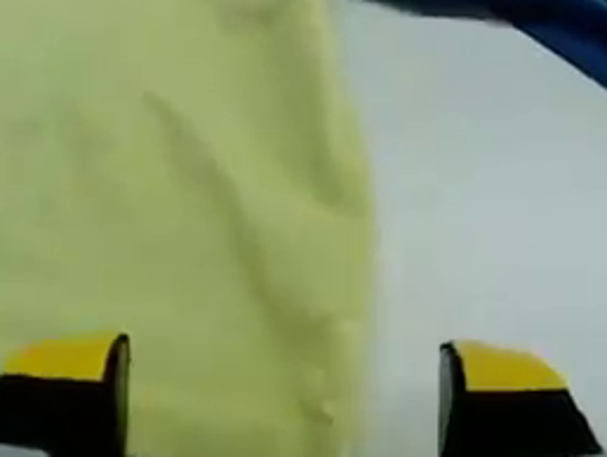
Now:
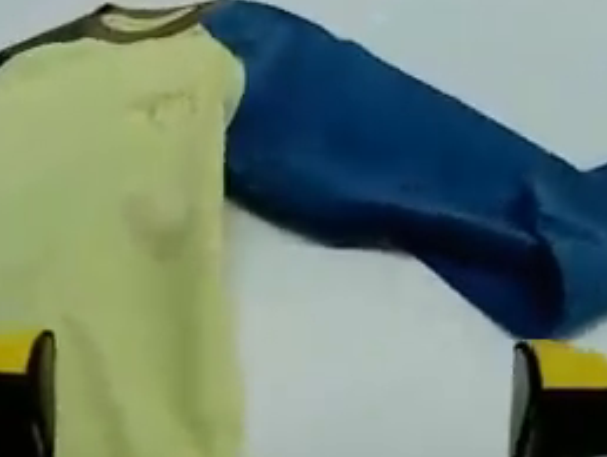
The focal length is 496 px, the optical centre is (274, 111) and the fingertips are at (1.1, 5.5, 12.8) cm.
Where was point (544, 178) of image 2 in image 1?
out of view
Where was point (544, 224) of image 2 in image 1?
out of view
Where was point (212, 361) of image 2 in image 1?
[333, 114]
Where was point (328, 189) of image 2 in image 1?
out of view
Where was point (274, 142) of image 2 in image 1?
out of view
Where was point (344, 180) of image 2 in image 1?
out of view
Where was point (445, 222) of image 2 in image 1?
out of view
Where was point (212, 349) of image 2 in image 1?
[332, 102]
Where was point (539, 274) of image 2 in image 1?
out of view
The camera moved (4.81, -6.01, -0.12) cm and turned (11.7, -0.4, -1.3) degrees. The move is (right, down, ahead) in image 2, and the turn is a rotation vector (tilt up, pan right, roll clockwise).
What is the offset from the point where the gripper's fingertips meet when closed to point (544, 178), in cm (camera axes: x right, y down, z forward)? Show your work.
Match in image 1: out of view, so can't triangulate
Depth ≈ 21.9 cm
Right of the camera ≈ 13.4 cm
Down from the camera ≈ 3.3 cm
Offset = (right, down, depth) - fingertips = (13.4, 3.3, 21.9) - (1.1, 5.5, 12.8) = (12.3, -2.2, 9.1) cm
Between the fingers? no
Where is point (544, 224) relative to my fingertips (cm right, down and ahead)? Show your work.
Match in image 1: out of view, so can't triangulate
Depth ≈ 19.3 cm
Right of the camera ≈ 12.0 cm
Down from the camera ≈ 5.0 cm
Offset = (right, down, depth) - fingertips = (12.0, 5.0, 19.3) - (1.1, 5.5, 12.8) = (10.9, -0.5, 6.5) cm
Between the fingers? no
